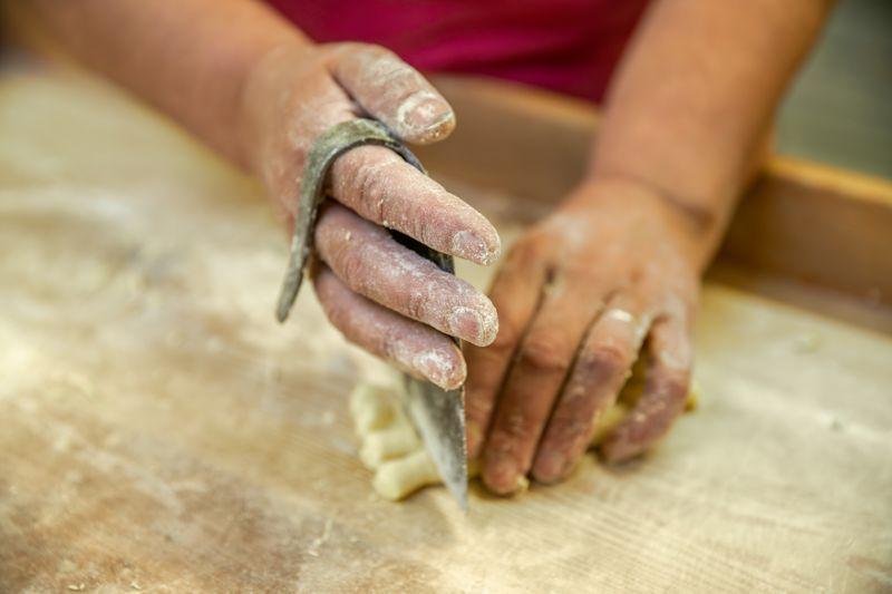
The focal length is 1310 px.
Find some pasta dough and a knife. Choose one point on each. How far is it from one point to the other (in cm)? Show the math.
Pasta dough: pixel (407, 448), depth: about 53.0 cm
Knife: pixel (419, 392), depth: about 51.8 cm
Gap across the image: about 2.4 cm
Depth gap = 53.0 - 51.8 = 1.2 cm
Straight-line distance = sqrt(gap across the image^2 + depth gap^2) = sqrt(2.4^2 + 1.2^2) = 2.7 cm
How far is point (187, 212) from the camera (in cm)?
70.2
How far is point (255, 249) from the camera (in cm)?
66.9
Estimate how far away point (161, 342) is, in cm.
59.3
